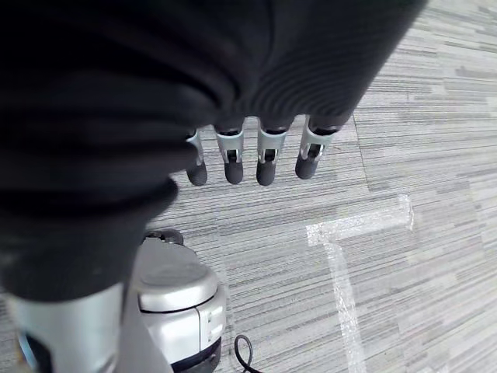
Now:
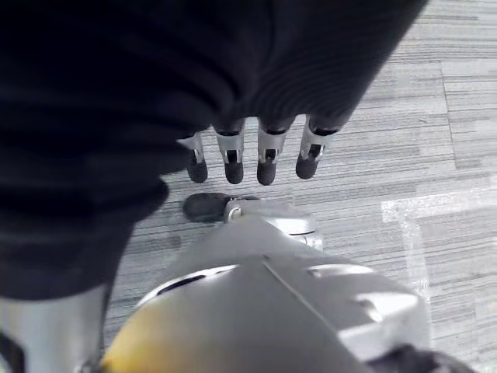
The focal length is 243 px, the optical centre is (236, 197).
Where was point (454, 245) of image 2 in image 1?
[373, 263]
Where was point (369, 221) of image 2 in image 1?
[296, 247]
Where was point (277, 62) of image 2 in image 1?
on the gripper
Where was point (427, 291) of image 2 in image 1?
[354, 312]
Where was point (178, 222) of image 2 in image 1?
hidden
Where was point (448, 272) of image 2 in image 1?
[370, 290]
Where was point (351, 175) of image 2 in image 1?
[276, 201]
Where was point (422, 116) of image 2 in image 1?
[337, 143]
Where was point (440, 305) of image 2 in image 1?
[367, 324]
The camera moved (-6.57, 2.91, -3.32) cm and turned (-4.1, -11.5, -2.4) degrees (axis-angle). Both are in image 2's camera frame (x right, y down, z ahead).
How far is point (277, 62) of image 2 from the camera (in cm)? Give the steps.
Same point in image 1: it moves with the camera, so can't triangulate
Depth ≈ 6.5 cm
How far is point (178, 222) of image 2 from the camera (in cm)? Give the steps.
Same point in image 1: hidden, so can't triangulate
Depth ≈ 53.2 cm
